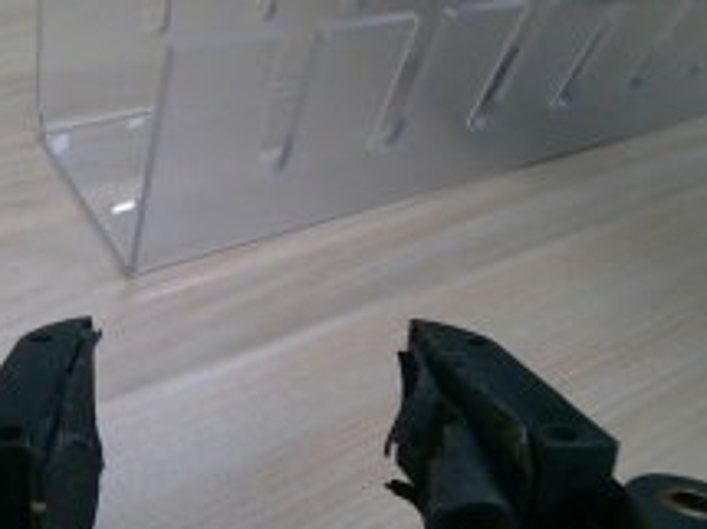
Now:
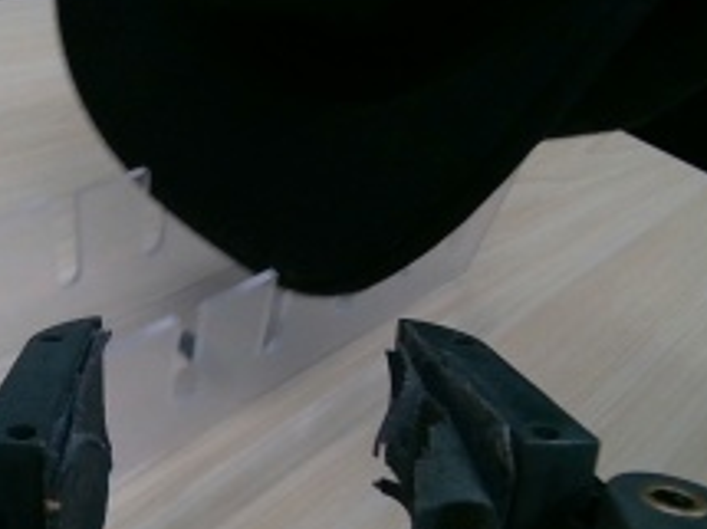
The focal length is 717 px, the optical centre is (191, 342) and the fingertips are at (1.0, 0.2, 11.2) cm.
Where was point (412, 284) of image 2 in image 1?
[663, 108]
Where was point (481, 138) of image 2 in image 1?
out of view
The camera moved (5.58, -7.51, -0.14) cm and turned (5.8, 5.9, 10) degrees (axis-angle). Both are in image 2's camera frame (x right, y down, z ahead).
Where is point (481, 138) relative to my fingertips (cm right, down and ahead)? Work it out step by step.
Match in image 1: out of view, so can't triangulate
Depth by eye ≈ 16.1 cm
Right of the camera = (x - centre x) × depth / focal length = (481 - 191) × 16.1 / 717 = 6.5 cm
Down from the camera = (y - centre y) × depth / focal length = (138 - 342) × 16.1 / 717 = -4.6 cm
Offset = (right, down, depth) - fingertips = (6.5, -4.6, 16.1) - (1.0, 0.2, 11.2) = (5.5, -4.8, 4.9) cm
Between the fingers? no
